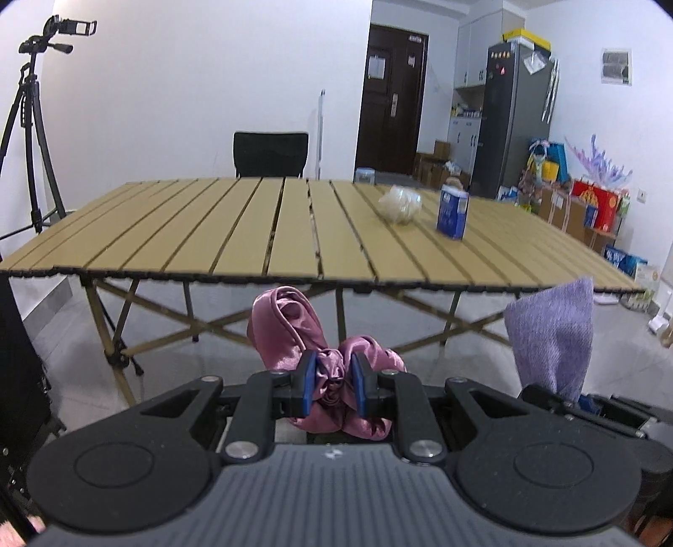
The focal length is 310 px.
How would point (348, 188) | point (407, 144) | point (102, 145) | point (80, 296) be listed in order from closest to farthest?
point (348, 188)
point (80, 296)
point (102, 145)
point (407, 144)

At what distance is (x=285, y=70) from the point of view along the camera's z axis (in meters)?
1.582

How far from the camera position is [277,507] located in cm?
4.3

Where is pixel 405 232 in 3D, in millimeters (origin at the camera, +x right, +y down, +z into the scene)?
(110, -79, 487)

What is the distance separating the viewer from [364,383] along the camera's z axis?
104 millimetres

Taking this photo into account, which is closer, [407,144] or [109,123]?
[109,123]

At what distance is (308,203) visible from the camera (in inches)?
23.46

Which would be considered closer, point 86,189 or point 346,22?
point 346,22

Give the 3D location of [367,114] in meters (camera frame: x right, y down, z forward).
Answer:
(0.430, -2.255, 3.809)

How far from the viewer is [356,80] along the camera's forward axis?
1.663 meters

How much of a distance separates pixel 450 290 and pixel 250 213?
34.6 centimetres

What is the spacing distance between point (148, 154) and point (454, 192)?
2.015 m

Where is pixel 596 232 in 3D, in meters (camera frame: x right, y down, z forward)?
(1.668, -0.318, 1.479)

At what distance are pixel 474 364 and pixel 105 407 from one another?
1126 mm

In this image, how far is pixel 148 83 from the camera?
1457 millimetres

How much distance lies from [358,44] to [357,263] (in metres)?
1.868

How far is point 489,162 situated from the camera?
8.896 feet

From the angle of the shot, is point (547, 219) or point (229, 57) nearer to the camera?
point (229, 57)

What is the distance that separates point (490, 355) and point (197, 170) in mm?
1920

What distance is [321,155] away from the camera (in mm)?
1877

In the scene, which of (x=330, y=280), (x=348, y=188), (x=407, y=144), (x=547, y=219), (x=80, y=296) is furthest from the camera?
(x=407, y=144)

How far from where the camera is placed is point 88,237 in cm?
37.8

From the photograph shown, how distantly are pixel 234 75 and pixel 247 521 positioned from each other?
208.5 cm
